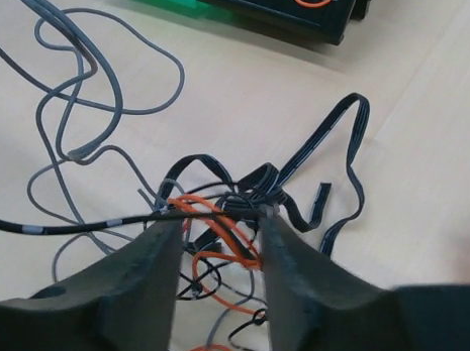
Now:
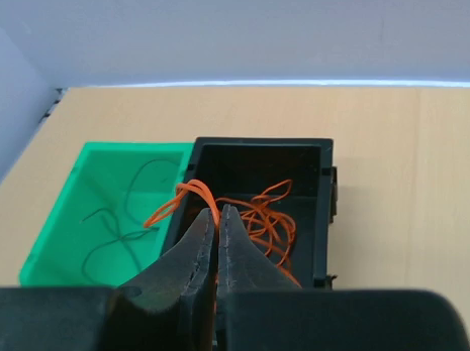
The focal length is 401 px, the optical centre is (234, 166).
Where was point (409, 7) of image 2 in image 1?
out of view
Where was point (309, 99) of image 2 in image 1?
out of view
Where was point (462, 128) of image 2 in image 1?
out of view
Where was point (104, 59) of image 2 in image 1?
out of view
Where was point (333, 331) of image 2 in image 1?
on the gripper
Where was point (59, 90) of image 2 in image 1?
out of view
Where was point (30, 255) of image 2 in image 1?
out of view
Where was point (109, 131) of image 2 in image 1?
out of view
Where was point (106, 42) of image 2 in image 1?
out of view
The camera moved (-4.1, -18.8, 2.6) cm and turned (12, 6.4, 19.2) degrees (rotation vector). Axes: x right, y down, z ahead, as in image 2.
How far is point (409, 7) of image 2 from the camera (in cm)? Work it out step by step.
Same point in image 1: out of view, so can't triangulate
Estimated depth ≈ 37.4 cm
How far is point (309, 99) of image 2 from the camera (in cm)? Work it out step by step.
Same point in image 1: out of view, so can't triangulate
Estimated depth ≈ 46.4 cm
